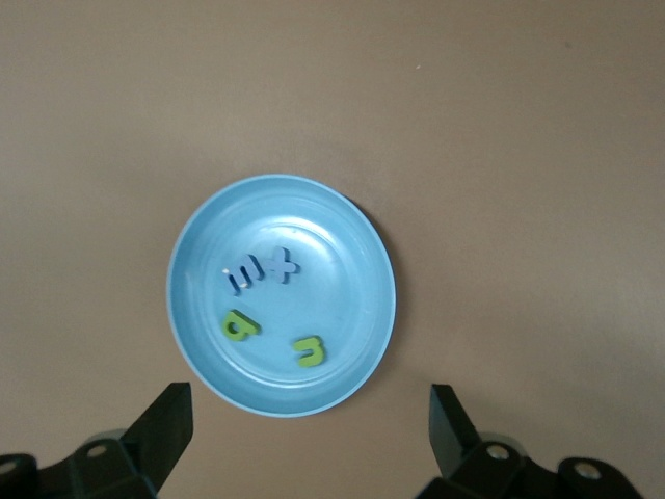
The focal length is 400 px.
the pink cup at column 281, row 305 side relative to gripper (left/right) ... can't see any pink cup
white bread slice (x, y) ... not found
